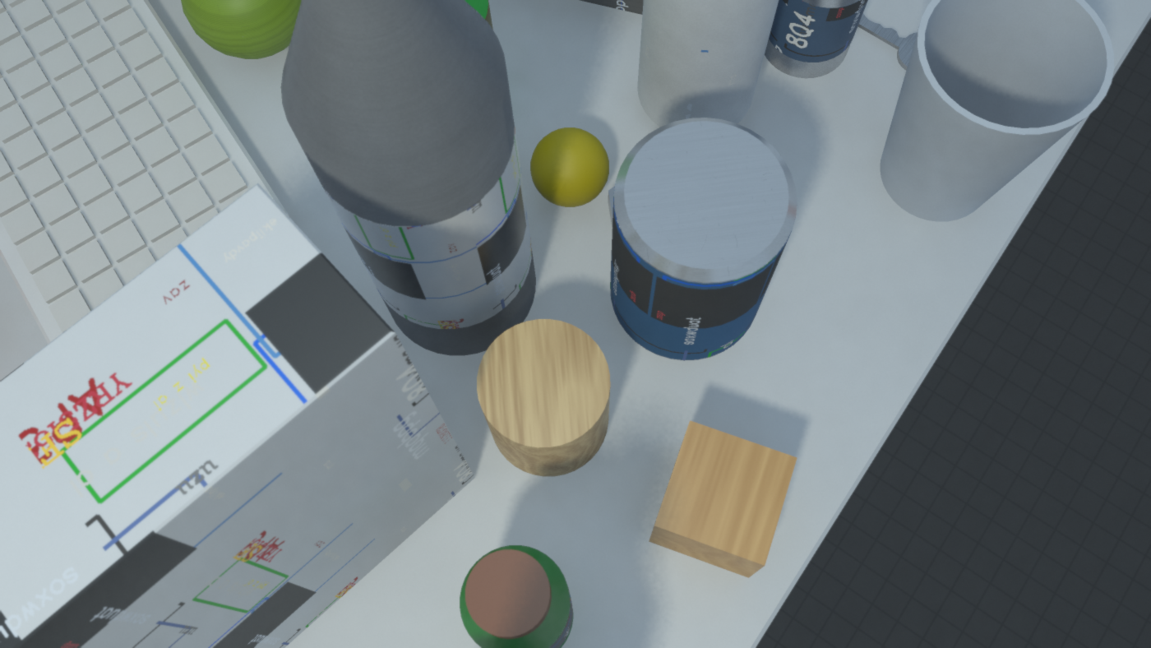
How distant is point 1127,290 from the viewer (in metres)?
1.503

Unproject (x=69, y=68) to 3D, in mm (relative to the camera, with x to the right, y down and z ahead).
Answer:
(-268, -135, 552)

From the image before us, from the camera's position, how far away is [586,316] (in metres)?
0.519

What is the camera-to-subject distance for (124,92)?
547 millimetres

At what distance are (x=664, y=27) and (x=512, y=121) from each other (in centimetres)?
12.8

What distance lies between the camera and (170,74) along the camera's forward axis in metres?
0.550

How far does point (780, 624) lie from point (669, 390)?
37.41 inches

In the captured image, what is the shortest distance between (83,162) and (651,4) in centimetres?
29.9

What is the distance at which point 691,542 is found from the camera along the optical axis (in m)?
0.441

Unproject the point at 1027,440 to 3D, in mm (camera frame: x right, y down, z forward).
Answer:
(621, 160, 1432)

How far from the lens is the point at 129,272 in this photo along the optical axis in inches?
20.17

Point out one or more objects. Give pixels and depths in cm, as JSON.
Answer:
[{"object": "block", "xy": [723, 500], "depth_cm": 43.9}, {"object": "can", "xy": [697, 235], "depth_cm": 41.2}]

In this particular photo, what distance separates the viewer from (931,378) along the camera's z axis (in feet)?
4.804

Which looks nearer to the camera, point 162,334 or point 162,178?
point 162,334

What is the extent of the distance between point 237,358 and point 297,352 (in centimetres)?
1.7

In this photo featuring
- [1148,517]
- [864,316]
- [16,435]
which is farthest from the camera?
[1148,517]

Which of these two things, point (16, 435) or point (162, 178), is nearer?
point (16, 435)

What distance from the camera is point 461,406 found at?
504mm
